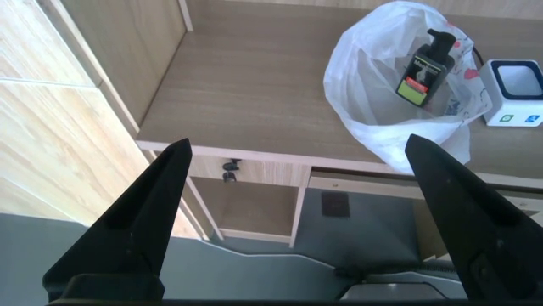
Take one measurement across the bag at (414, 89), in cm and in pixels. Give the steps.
Real span ≈ 27.9 cm
Edges: (343, 32), (469, 134)
Apparent span = √((469 − 343)² + (134 − 32)²) = 162 px
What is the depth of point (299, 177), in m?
0.55
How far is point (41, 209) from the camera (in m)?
1.03
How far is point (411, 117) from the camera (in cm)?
50.3
